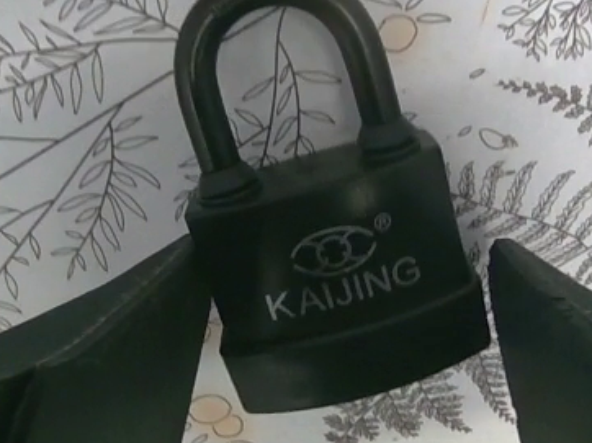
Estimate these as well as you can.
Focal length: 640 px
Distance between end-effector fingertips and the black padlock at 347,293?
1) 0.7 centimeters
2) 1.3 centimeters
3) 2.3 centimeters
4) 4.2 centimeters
3)
